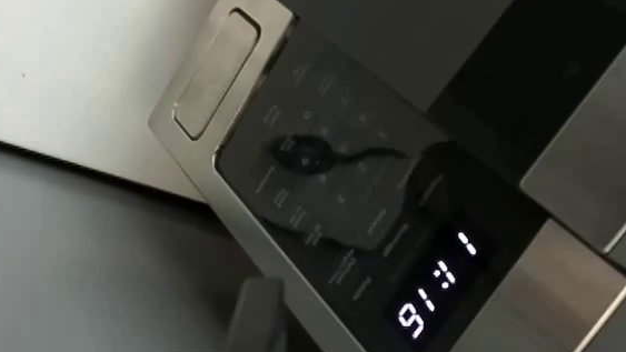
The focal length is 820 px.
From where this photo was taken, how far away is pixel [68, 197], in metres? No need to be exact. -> about 0.47 metres
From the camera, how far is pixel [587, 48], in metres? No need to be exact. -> about 0.26 metres
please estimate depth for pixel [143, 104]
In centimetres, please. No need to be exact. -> about 47 centimetres
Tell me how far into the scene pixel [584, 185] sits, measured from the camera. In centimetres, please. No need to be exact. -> about 24 centimetres
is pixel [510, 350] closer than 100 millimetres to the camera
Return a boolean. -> false
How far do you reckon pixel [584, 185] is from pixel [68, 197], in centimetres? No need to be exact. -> about 32 centimetres
